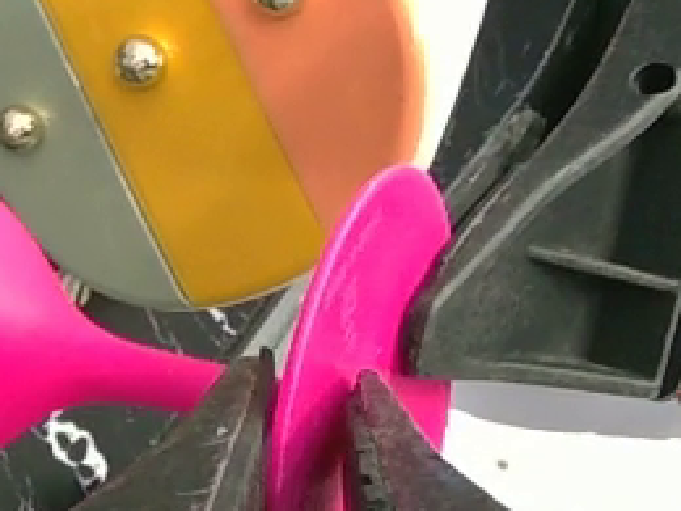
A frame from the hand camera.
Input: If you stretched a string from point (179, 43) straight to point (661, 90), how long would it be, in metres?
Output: 0.272m.
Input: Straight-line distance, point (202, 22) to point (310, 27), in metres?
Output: 0.048m.
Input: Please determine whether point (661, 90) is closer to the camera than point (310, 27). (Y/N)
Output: Y.
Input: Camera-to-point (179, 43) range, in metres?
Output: 0.436m.
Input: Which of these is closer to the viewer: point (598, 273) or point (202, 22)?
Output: Point (598, 273).
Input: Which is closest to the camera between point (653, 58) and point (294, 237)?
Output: Point (653, 58).
